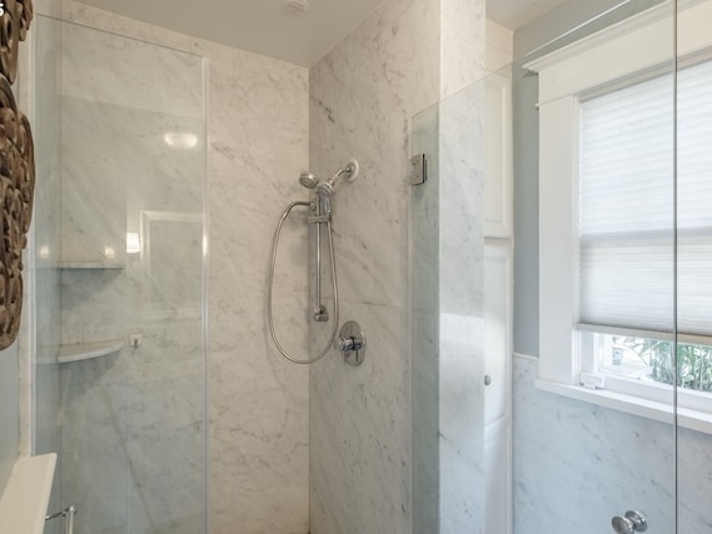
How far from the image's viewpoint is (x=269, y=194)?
1876 millimetres

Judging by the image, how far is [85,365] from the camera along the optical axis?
1.22 metres

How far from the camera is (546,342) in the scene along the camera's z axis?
3.99ft

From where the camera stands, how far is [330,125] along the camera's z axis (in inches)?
69.8

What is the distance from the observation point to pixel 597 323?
112cm

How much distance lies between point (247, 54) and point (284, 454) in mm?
2096

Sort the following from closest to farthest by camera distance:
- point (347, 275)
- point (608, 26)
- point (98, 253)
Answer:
point (608, 26)
point (98, 253)
point (347, 275)

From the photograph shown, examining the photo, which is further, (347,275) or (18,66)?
(347,275)

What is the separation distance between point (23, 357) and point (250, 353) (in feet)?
3.66

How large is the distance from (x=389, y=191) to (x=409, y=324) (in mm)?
524

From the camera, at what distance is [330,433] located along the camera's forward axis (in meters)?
1.78

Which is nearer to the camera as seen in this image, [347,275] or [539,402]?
[539,402]

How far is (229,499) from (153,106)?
180cm

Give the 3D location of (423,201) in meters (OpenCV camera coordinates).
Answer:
(0.24, -0.23, 1.30)

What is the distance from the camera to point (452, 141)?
125 centimetres

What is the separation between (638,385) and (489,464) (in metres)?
0.54

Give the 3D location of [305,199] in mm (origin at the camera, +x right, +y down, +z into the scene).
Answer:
(-278, -374, 1976)

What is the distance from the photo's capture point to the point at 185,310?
1369 millimetres

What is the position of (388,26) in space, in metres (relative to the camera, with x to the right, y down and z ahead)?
(0.13, -0.95, 1.41)

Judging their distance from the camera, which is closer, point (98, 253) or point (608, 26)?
point (608, 26)

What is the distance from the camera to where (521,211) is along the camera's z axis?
121 centimetres

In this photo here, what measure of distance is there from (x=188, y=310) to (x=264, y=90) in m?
1.20

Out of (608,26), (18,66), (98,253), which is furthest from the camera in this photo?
(98,253)
